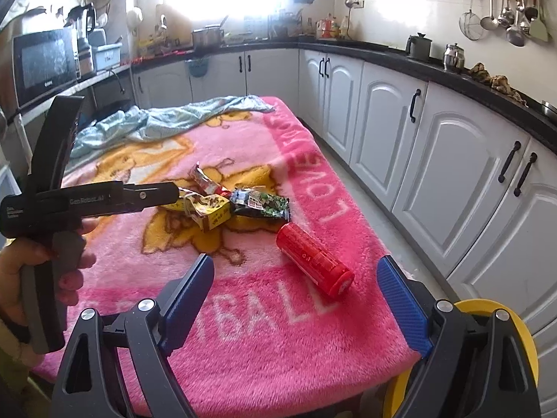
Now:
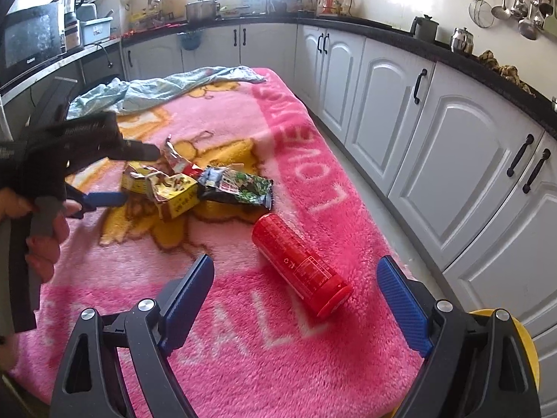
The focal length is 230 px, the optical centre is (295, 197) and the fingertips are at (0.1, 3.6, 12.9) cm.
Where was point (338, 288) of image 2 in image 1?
[342, 272]
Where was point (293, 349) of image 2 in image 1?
[311, 323]
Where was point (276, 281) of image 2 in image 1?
[296, 273]
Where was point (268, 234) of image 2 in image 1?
[289, 237]
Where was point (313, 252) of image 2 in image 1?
[323, 249]
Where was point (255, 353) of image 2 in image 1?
[282, 327]
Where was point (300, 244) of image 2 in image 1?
[314, 243]
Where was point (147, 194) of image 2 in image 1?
[185, 211]
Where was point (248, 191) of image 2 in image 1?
[270, 207]
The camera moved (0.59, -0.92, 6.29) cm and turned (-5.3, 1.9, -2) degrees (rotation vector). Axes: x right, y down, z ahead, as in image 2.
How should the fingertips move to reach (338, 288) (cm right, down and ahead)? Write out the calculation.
Same point in image 1: (342, 272)
Lens distortion: small
Corrected for the turn = (342, 272) rotated by (5.3, -1.9, 2) degrees = (331, 250)
Shift in y = 250 − 288 = -38 px
Pixels from centre = 250 − 197 = 53 px
Depth = (focal length × move down − pixels from centre × move ahead) / shift = (230 × (-0.92) − 53 × 6.29) / (-38) = (-211.6 − 333.37) / (-38) = -544.97 / (-38) = 14.3 cm
Right of the camera ≈ 2.9 cm
Down from the camera ≈ 6.1 cm
From the fingertips = (right, down, depth) − fingertips = (2.9, 6.1, 14.3) − (0.1, 3.6, 12.9) = (2.8, 2.5, 1.4) cm
Between the fingers? no
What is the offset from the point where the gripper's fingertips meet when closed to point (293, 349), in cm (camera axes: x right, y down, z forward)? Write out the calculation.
Same point in image 1: (311, 323)
Lens distortion: too large to triangulate
Depth by eye ≈ 13.7 cm
Right of the camera ≈ -0.2 cm
Down from the camera ≈ 10.7 cm
From the fingertips = (right, down, depth) − fingertips = (-0.2, 10.7, 13.7) − (0.1, 3.6, 12.9) = (-0.3, 7.1, 0.8) cm
Between the fingers? no
